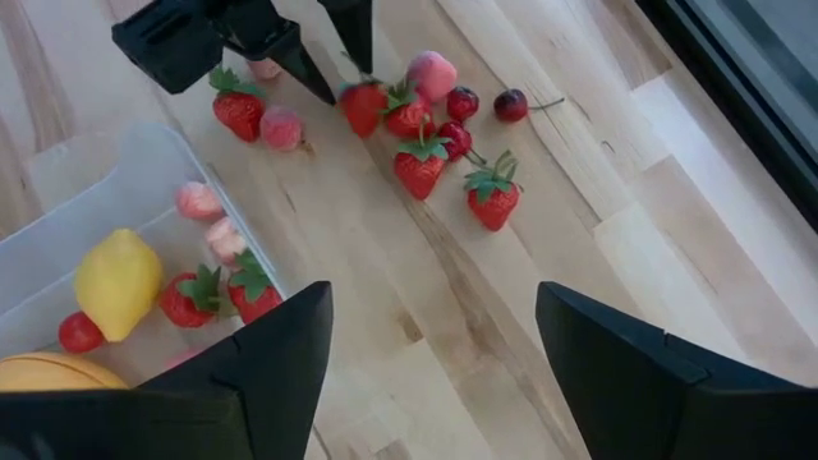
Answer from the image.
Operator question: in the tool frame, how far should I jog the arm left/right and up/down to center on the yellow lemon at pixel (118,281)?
0.171 metres left, then 0.053 metres down
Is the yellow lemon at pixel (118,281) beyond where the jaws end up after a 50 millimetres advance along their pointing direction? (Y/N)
Y
